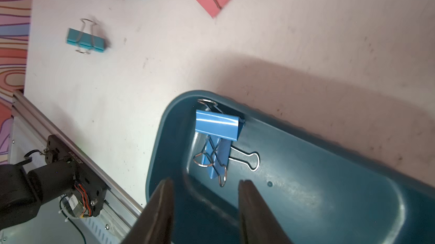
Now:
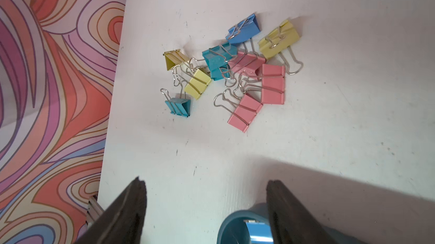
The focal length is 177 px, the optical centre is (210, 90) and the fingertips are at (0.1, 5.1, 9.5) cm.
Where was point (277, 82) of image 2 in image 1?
out of view
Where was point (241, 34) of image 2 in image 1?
out of view
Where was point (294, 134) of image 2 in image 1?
[272, 23]
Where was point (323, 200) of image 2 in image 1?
[281, 96]
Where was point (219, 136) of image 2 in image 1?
[181, 22]
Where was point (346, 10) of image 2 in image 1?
out of view
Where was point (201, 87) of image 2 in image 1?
out of view
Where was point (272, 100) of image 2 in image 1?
out of view
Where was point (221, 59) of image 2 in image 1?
out of view
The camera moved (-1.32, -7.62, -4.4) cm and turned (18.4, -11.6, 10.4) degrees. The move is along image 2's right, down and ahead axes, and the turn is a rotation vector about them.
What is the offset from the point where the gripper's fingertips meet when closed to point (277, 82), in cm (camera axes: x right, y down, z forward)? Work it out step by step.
Same point in image 1: out of view, so can't triangulate
Estimated depth ≈ 25.2 cm
Right of the camera = (x − centre x) × depth ÷ focal length = (277 − 210) × 25.2 ÷ 177 = 9.5 cm
Down from the camera = (y − centre y) × depth ÷ focal length = (82 − 90) × 25.2 ÷ 177 = -1.1 cm
Offset = (right, down, depth) − fingertips = (9.5, -1.1, 25.2) − (0.1, 5.1, 9.5) = (9.4, -6.2, 15.7) cm
Between the fingers? no
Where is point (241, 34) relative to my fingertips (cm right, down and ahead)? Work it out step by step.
Same point in image 1: out of view, so can't triangulate
Estimated depth ≈ 28.8 cm
Right of the camera ≈ 5.1 cm
Down from the camera ≈ -8.6 cm
Offset = (right, down, depth) − fingertips = (5.1, -8.6, 28.8) − (0.1, 5.1, 9.5) = (5.0, -13.7, 19.3) cm
Between the fingers? no
